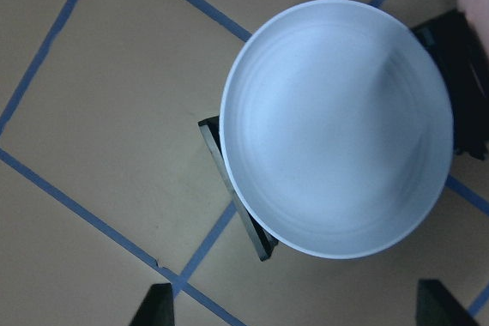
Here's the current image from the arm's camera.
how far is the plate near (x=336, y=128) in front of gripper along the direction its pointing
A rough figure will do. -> 19 cm
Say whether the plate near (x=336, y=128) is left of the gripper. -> no
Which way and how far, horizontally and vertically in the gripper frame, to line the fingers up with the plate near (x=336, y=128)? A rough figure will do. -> right by 5 cm; up by 5 cm
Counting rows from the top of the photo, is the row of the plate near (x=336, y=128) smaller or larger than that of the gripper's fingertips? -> smaller
